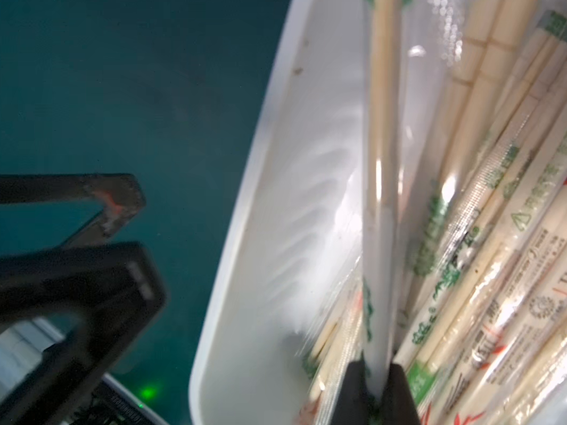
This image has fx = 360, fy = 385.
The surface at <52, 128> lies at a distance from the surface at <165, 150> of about 10.5 centimetres.
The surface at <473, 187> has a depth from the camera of 12.5 centimetres.
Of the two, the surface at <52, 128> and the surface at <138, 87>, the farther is the surface at <52, 128>.
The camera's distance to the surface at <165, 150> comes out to 23.0 centimetres.
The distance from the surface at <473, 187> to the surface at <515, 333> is 6.0 centimetres.
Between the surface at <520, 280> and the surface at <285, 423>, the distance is 13.4 centimetres.
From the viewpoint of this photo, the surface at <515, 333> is 13.3 centimetres away.
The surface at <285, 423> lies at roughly 19.3 centimetres from the camera.
